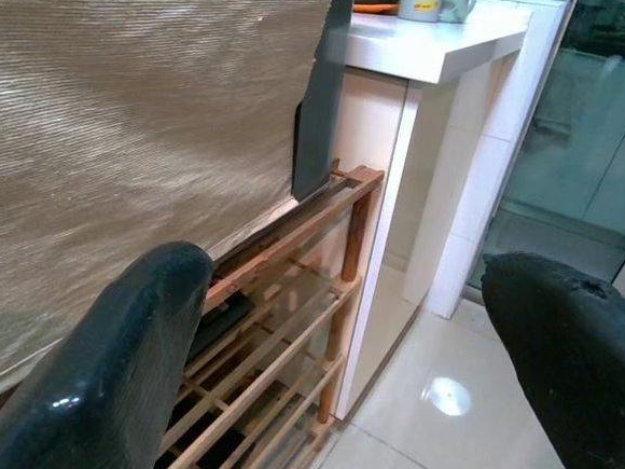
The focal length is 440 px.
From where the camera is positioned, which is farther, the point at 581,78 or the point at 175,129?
the point at 581,78

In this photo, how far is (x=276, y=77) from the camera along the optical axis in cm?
32.4

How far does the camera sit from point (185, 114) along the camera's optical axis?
10.29 inches

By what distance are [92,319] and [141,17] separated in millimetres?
195

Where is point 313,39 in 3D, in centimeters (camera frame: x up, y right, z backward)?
(15.4, 0.0, -33.9)

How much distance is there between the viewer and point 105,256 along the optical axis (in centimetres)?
25.0

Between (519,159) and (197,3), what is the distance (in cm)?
118.3

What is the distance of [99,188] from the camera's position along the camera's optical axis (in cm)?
23.0

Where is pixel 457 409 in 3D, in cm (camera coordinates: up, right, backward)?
(-38.7, 32.1, -97.2)

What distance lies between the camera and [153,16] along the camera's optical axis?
216 millimetres

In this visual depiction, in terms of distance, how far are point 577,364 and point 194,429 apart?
0.468 metres

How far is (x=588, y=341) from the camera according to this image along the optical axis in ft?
0.225

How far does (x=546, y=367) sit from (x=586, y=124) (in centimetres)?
124.2

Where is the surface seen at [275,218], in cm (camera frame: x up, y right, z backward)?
(1.5, -3.4, -39.9)

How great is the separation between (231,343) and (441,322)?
2.423ft

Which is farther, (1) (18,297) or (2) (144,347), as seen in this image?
(1) (18,297)

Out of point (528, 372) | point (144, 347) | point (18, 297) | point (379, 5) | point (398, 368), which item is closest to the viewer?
point (144, 347)

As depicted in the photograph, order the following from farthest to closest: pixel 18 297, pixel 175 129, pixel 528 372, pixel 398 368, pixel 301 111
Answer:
1. pixel 398 368
2. pixel 301 111
3. pixel 175 129
4. pixel 18 297
5. pixel 528 372

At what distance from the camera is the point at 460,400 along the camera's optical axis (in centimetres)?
98.8

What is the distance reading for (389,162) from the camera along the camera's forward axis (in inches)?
23.22

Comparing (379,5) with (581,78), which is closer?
(379,5)

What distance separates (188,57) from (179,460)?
1.229ft

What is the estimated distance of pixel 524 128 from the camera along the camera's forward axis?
0.964 metres
